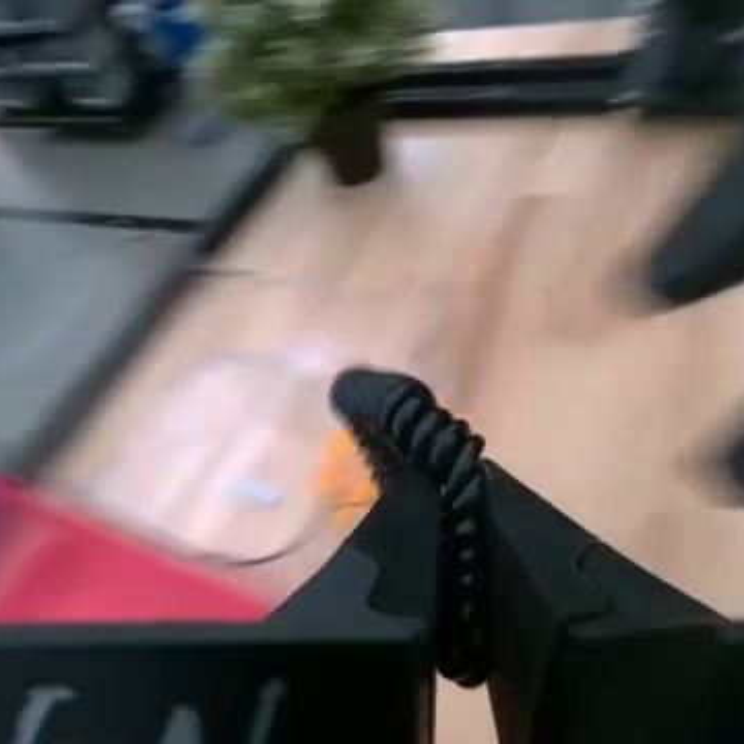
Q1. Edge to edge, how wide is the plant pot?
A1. about 5.8 centimeters

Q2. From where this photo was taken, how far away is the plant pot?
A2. about 57.0 centimeters

